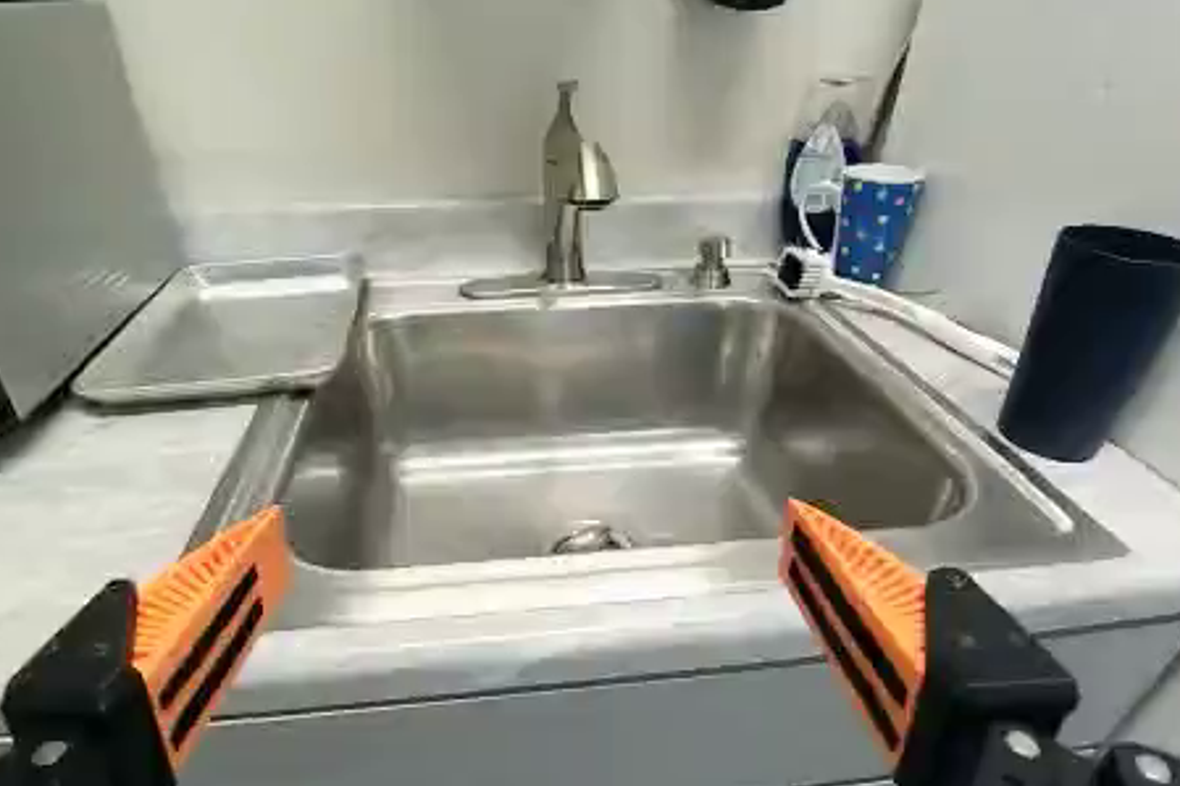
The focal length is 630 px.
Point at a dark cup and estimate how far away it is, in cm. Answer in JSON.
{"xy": [1099, 343], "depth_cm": 44.1}
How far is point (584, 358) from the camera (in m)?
0.79
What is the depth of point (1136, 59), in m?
0.48
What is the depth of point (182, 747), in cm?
13.0
